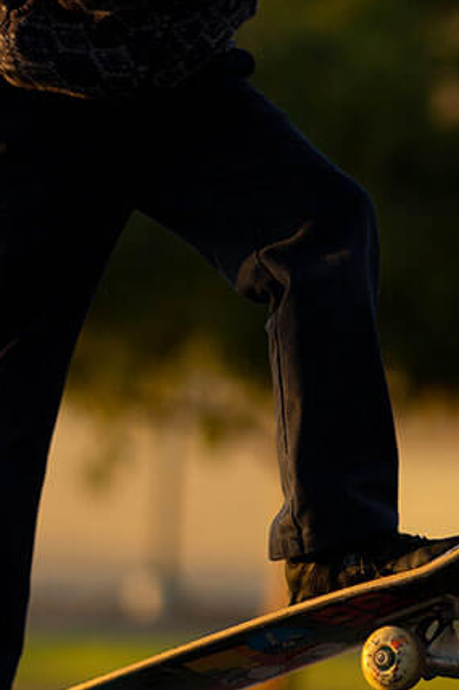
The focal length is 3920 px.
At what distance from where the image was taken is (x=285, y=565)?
7.90 m

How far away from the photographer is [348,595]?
7.14 metres

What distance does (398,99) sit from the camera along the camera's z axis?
40.1 meters

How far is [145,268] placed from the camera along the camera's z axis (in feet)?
131

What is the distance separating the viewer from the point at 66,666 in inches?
1741

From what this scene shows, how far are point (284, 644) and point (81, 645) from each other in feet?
150

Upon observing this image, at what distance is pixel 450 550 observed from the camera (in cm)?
725

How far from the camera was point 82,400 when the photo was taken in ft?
138

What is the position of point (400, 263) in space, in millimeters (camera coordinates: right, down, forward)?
(1678, -799, 38554)

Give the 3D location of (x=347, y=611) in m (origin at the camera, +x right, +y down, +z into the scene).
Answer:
(0.22, 0.50, 7.43)

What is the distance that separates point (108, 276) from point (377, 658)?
32.9 metres

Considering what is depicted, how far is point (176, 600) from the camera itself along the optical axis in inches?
3017

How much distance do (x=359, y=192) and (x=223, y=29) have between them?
1.44ft

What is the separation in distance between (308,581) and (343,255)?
65 centimetres

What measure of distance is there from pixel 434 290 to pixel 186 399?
533cm

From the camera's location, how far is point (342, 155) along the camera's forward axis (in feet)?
133

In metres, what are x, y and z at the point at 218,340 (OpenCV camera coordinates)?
(-0.11, -0.04, 39.70)
